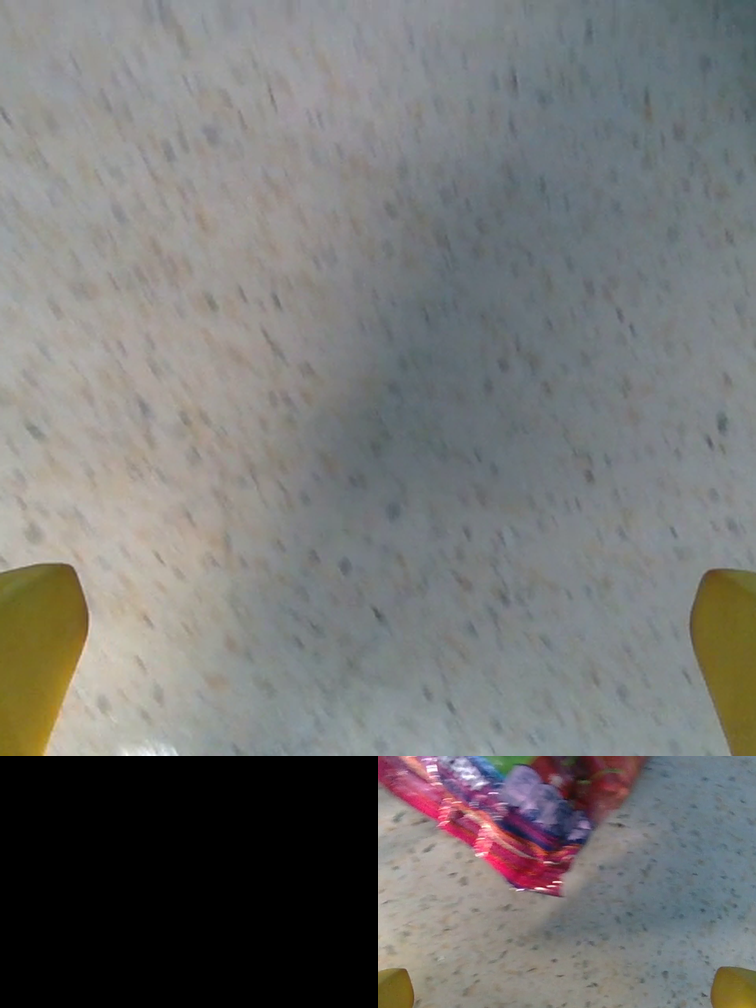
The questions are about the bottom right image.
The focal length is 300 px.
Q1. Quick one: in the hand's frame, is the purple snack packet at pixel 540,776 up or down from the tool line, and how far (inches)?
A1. up: 2

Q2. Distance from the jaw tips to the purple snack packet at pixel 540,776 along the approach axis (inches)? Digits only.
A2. 1

